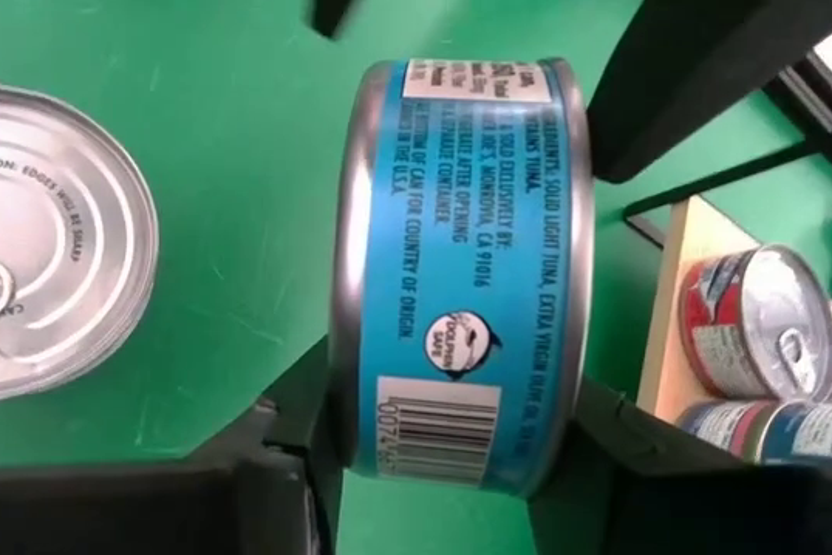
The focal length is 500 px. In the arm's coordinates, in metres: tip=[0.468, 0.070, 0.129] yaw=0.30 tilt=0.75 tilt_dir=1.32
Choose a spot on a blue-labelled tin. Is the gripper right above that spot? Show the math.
Blue-labelled tin: at (463, 251)
Going straight down, the gripper lands at: (420, 361)
Error right in the image ~ -0.019 m, ignoring height (the point only appears right of the landing spot because of the viewpoint)
Error up in the image ~ 0.010 m
Image right, in the arm's axes = (cos(yaw), sin(yaw)) = (cos(0.30), sin(0.30)) = (0.955, 0.296)
Image up, in the arm's axes = (-sin(yaw), cos(yaw)) = (-0.296, 0.955)
Move = error right * image right + error up * image up = -0.019 * (0.955, 0.296) + 0.010 * (-0.296, 0.955) = (-0.021, 0.004) m
Goal = tip + move = (0.468, 0.070) + (-0.021, 0.004) = (0.447, 0.074) m
Distance to move = sqrt((-0.021)**2 + 0.004**2) = 0.021 m
Lined up (within 0.02 m)? 0.021 >= 0.02, so no
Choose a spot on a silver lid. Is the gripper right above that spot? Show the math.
Silver lid: at (17, 201)
Going straight down, the gripper lands at: (420, 361)
Error right in the image ~ -0.089 m
Error up in the image ~ 0.043 m
Image right, in the arm's axes = (cos(yaw), sin(yaw)) = (cos(0.30), sin(0.30)) = (0.955, 0.296)
Image up, in the arm's axes = (-sin(yaw), cos(yaw)) = (-0.296, 0.955)
Move = error right * image right + error up * image up = -0.089 * (0.955, 0.296) + 0.043 * (-0.296, 0.955) = (-0.098, 0.015) m
Goal = tip + move = (0.468, 0.070) + (-0.098, 0.015) = (0.370, 0.085) m
Distance to move = sqrt((-0.098)**2 + 0.015**2) = 0.099 m
Lined up (within 0.02 m)? 0.099 >= 0.02, so no
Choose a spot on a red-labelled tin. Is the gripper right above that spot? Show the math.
Red-labelled tin: at (760, 336)
Going straight down, the gripper lands at: (420, 361)
Error right in the image ~ 0.224 m
Error up in the image ~ 0.025 m
Image right, in the arm's axes = (cos(yaw), sin(yaw)) = (cos(0.30), sin(0.30)) = (0.955, 0.296)
Image up, in the arm's axes = (-sin(yaw), cos(yaw)) = (-0.296, 0.955)
Move = error right * image right + error up * image up = 0.224 * (0.955, 0.296) + 0.025 * (-0.296, 0.955) = (0.207, 0.090) m
Goal = tip + move = (0.468, 0.070) + (0.207, 0.090) = (0.675, 0.160) m
Distance to move = sqrt(0.207**2 + 0.090**2) = 0.226 m
Lined up (within 0.02 m)? 0.226 >= 0.02, so no
